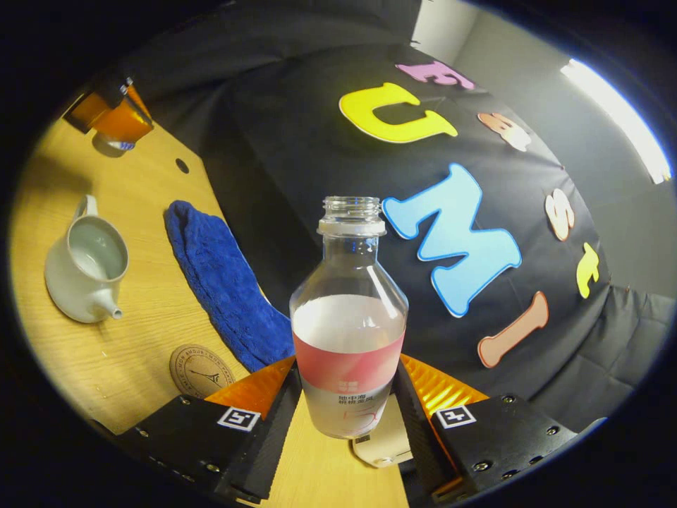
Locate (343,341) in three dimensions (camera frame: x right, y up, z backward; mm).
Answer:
(2, -41, -87)

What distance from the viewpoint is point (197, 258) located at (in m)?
0.275

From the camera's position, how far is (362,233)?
0.306 ft

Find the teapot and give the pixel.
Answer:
[79, 271]

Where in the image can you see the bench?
[125, 353]

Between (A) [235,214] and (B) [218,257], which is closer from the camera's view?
(B) [218,257]

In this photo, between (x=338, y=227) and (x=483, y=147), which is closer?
(x=338, y=227)

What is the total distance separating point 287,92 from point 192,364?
2.517 feet

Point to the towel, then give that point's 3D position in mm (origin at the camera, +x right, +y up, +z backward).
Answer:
(223, 282), at (-166, -46, -295)

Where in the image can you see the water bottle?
(349, 317)

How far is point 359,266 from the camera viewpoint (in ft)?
0.326

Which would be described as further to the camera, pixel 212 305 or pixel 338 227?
pixel 212 305

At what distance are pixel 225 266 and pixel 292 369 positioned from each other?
267 mm

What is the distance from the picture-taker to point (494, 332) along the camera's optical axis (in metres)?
0.394

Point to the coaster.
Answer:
[200, 370]

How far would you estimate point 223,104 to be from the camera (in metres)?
0.480

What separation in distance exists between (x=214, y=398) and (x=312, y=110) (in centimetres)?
65.8

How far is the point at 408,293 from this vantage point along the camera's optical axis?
414 millimetres

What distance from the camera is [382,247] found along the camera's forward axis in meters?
0.427

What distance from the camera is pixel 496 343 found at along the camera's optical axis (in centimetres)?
39.1

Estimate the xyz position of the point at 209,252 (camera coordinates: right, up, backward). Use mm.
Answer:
(-199, 4, -310)

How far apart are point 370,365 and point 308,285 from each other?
51 mm
